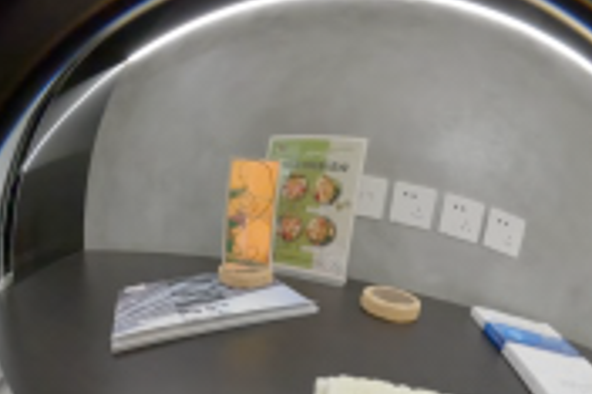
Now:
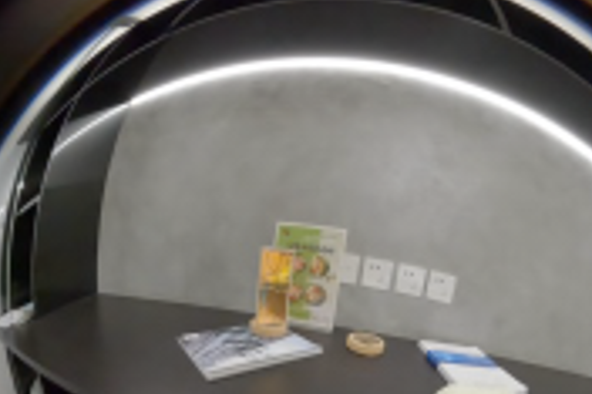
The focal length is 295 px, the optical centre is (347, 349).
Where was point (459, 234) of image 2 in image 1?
[526, 164]
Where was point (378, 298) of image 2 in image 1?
[414, 239]
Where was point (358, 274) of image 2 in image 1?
[385, 204]
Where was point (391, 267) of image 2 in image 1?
[434, 197]
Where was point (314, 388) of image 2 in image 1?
[275, 376]
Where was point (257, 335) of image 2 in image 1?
[225, 284]
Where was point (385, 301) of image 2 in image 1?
[423, 245]
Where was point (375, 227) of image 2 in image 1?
[409, 143]
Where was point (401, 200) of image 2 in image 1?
[446, 112]
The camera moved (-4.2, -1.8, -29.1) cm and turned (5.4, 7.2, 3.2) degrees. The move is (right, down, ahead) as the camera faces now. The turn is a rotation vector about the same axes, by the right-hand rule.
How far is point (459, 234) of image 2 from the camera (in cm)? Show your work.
Same point in image 1: (526, 164)
Lens distortion: too large to triangulate
Depth ≈ 82.0 cm
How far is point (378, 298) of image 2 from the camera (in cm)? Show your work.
Same point in image 1: (414, 239)
Lens distortion: too large to triangulate
Depth ≈ 90.3 cm
